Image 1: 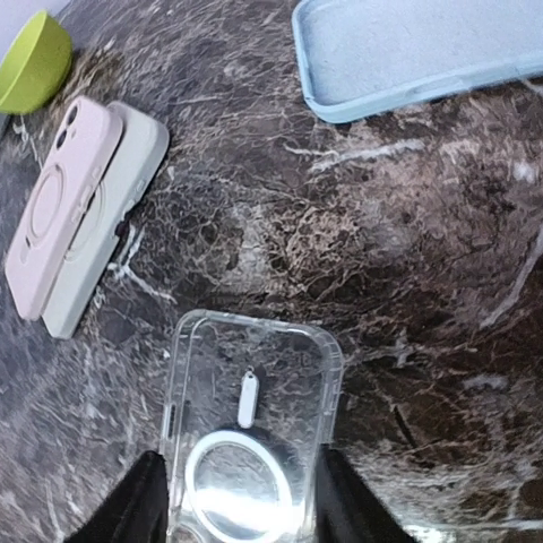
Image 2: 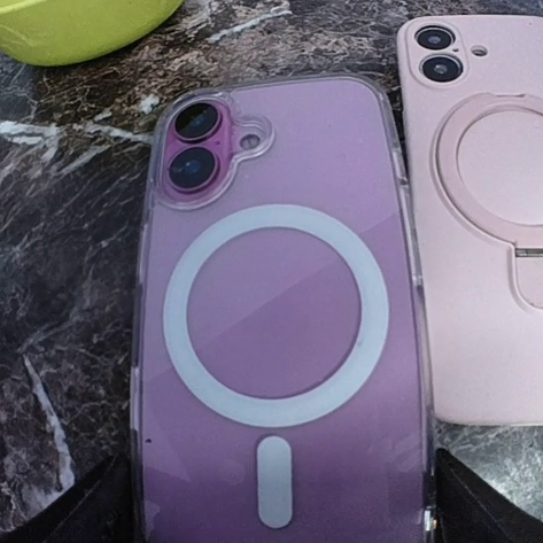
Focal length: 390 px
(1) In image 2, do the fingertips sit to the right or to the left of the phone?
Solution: left
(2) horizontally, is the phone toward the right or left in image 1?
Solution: left
